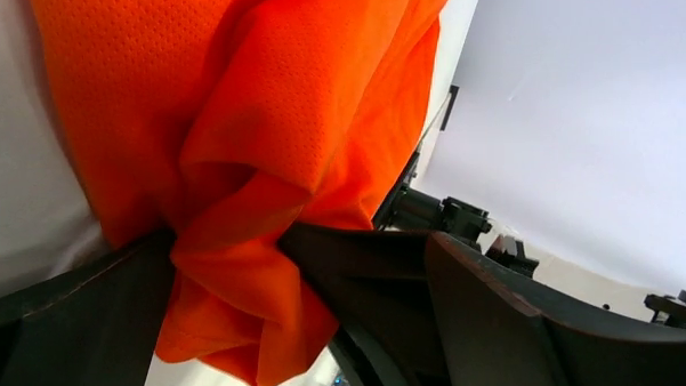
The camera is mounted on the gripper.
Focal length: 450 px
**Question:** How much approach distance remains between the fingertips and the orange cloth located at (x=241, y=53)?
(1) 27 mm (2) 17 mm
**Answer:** 2

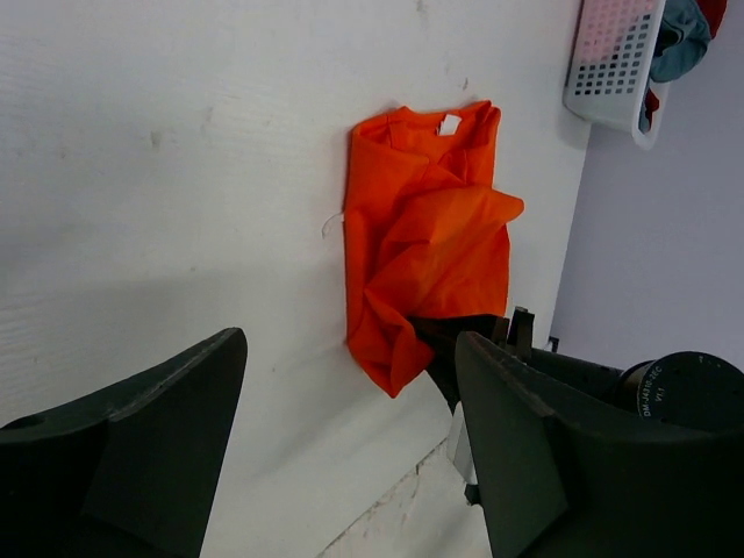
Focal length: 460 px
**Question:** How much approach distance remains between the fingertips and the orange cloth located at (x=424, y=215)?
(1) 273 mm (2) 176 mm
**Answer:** 2

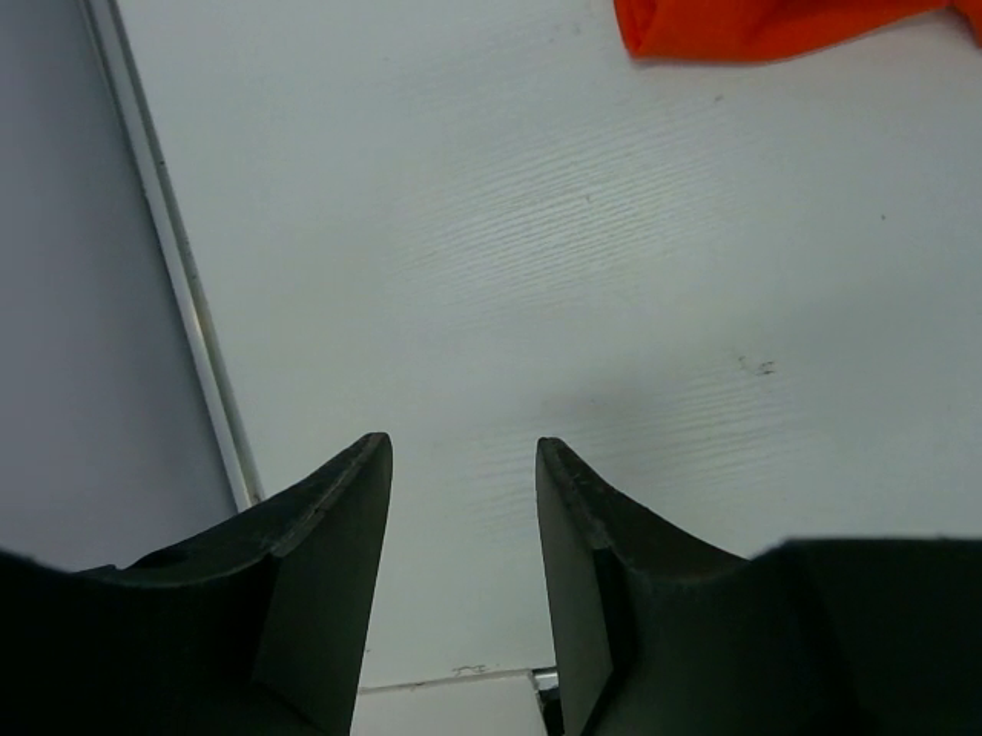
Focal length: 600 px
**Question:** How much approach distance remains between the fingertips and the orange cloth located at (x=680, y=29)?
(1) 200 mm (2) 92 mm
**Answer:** 1

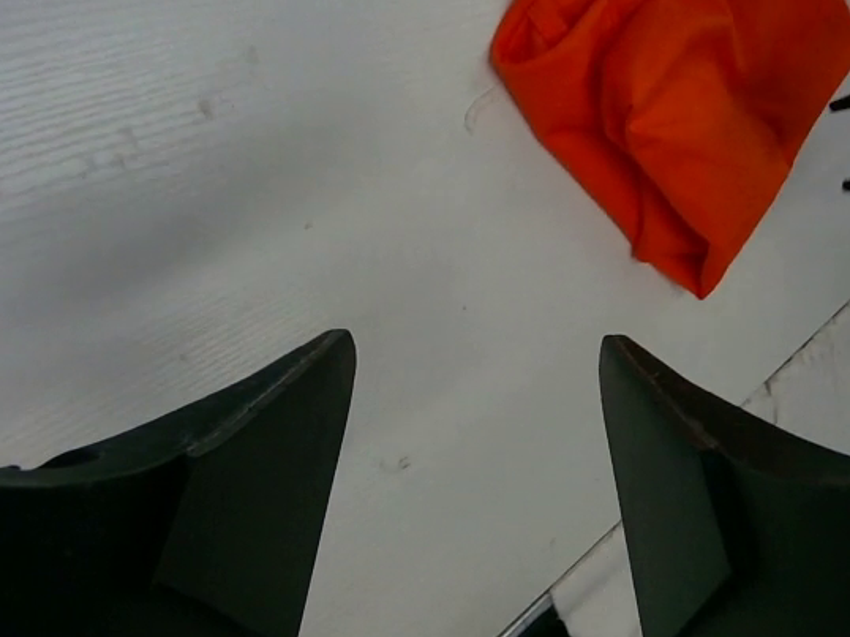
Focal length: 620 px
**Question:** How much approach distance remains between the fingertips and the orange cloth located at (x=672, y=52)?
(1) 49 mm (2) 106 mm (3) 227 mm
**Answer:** 3

